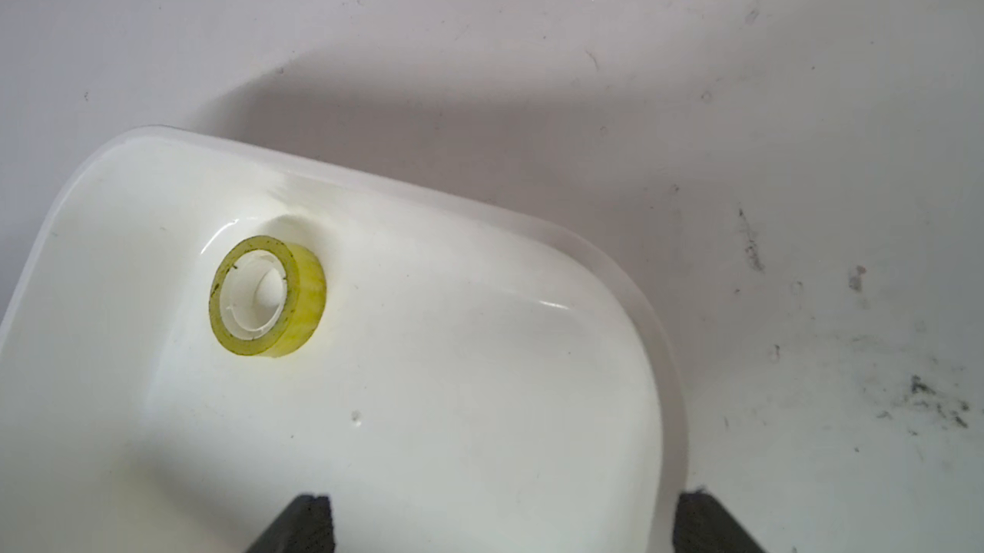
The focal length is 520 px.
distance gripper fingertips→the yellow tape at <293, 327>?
The yellow tape at <293, 327> lies roughly 14.9 cm from the fingertips.
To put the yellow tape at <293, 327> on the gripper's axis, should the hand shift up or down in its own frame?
In the gripper's frame, pointing straight at the yellow tape at <293, 327> requires the gripper to move down.
